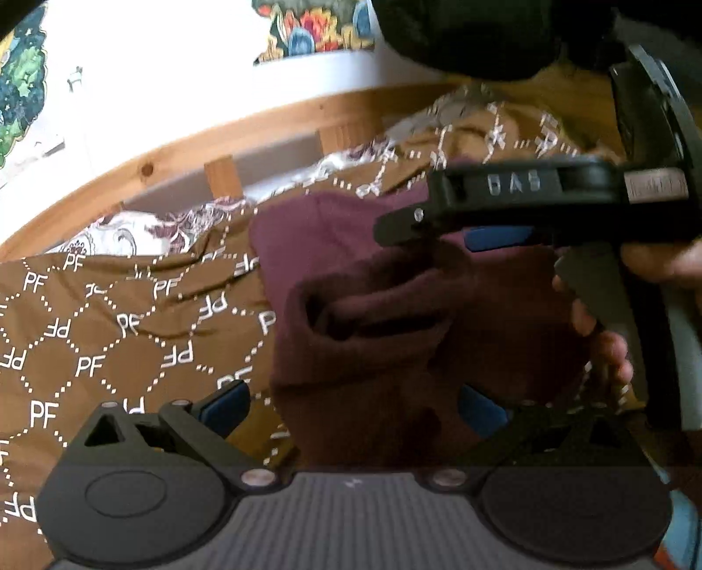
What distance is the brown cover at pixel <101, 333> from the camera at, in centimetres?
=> approx. 27.9cm
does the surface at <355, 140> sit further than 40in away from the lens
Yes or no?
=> no
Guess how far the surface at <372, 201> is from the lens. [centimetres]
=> approx. 36.0cm
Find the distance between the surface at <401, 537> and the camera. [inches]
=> approx. 1.6in
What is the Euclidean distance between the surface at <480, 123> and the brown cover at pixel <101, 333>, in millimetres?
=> approx. 554mm
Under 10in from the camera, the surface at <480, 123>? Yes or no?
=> no
